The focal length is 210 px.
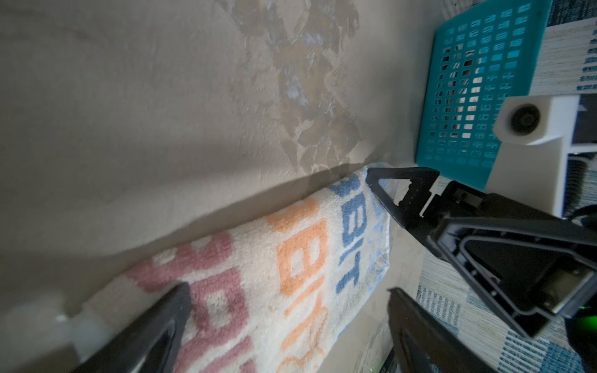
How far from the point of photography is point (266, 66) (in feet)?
0.35

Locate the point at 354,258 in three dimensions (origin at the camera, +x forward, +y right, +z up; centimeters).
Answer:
(19.3, 6.2, -6.7)

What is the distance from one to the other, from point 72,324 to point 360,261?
7.83 inches

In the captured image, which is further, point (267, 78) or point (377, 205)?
point (377, 205)

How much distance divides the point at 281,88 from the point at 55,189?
10.0 centimetres

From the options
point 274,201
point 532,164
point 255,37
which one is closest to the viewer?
point 255,37

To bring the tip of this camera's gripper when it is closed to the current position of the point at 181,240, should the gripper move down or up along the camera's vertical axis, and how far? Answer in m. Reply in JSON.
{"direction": "up", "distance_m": 0.026}

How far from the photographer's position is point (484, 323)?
53.0 cm

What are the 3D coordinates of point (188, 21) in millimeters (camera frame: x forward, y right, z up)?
(80, -38, 57)

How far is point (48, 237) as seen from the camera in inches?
2.51

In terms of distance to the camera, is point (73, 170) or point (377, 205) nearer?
point (73, 170)

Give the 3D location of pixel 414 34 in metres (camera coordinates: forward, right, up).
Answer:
(0.236, 0.144, 0.155)

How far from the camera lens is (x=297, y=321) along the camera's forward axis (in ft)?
0.47

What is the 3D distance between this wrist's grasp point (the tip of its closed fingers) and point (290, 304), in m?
0.05

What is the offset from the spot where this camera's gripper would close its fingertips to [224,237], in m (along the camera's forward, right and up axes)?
(0.009, -0.031, 0.024)

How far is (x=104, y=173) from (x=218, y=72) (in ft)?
0.18

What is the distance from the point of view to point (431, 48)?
293 millimetres

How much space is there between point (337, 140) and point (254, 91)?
0.08m

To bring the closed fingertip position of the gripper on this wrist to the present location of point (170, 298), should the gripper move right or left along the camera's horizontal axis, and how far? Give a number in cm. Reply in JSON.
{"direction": "left", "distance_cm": 4.7}

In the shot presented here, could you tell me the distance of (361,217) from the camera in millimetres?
191

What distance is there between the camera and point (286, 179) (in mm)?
131

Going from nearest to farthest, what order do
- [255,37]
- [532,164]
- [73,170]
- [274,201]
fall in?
1. [73,170]
2. [255,37]
3. [274,201]
4. [532,164]

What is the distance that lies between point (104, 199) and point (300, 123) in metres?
0.10

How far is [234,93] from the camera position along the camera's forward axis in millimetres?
98

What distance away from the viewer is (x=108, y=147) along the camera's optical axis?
0.07m

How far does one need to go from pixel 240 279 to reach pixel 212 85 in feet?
0.28
